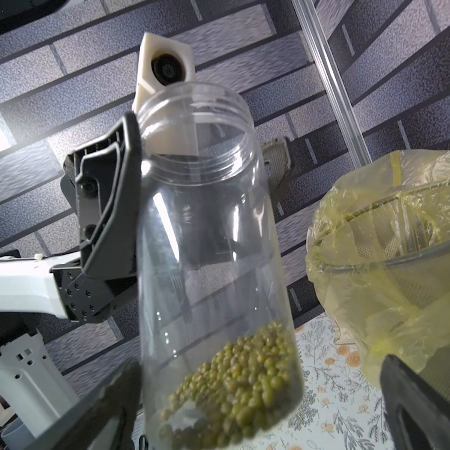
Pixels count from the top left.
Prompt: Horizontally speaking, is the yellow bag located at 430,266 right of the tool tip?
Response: Yes.

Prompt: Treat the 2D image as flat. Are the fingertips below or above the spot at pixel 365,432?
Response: Above.

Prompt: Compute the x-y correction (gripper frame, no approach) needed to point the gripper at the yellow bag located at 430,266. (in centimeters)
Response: right by 14.9, then down by 3.9

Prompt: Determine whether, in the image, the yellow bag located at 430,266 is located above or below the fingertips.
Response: Above.

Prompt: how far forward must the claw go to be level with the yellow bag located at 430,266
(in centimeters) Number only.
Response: 12.1

